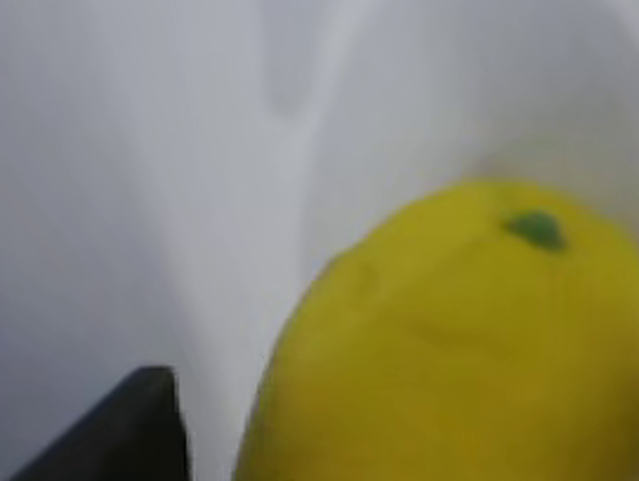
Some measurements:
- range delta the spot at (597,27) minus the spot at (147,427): 3.0cm.
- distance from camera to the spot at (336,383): 12.1cm.
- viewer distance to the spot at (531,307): 12.2cm.
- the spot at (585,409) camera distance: 11.7cm.
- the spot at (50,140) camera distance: 18.7cm.
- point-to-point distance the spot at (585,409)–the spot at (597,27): 4.8cm.
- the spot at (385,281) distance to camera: 12.8cm.
